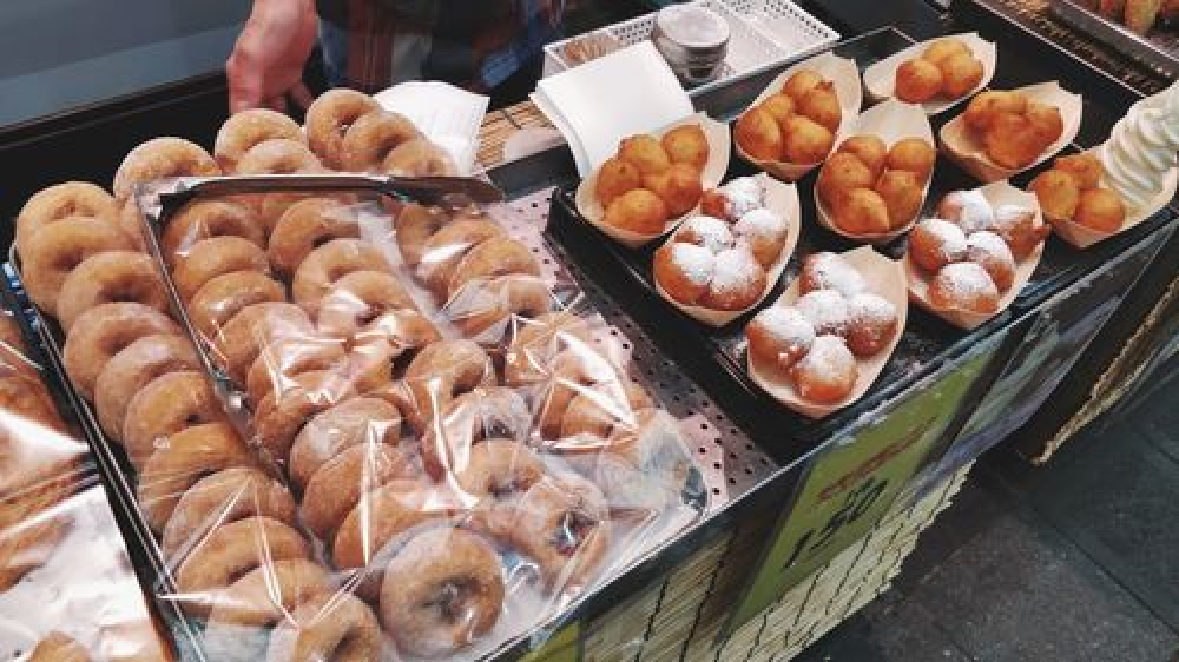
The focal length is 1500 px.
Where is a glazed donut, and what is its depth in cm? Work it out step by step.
Pixel: (222, 507)
Edge pixels: (163, 531), (281, 484)
Apparent size = sqrt((281 - 163)^2 + (531 - 484)^2) = 127 px
Real size: about 7.4 cm
Distance = focal length * real size / apparent size = 1500 * 7.4 / 127 = 87.4 cm
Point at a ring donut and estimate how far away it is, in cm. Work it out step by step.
Pixel: (442, 592)
Edge pixels: (399, 649), (482, 538)
Apparent size = sqrt((482 - 399)^2 + (649 - 538)^2) = 139 px
Real size: about 8.1 cm
Distance = focal length * real size / apparent size = 1500 * 8.1 / 139 = 87.4 cm
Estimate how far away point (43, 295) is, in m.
0.99
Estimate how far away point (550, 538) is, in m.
0.92
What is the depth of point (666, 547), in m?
0.97
